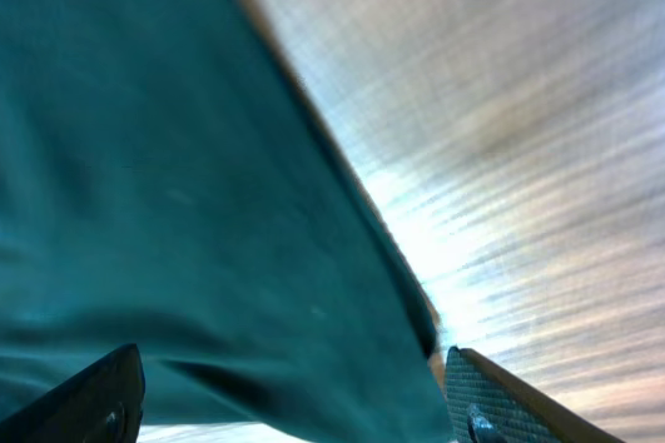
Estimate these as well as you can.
how should u move the fingers to reach the dark fabric at x=138, y=213 (side, height, depth) -> 71 mm to the left, 0 mm up and 86 mm forward to reach the dark fabric at x=138, y=213.
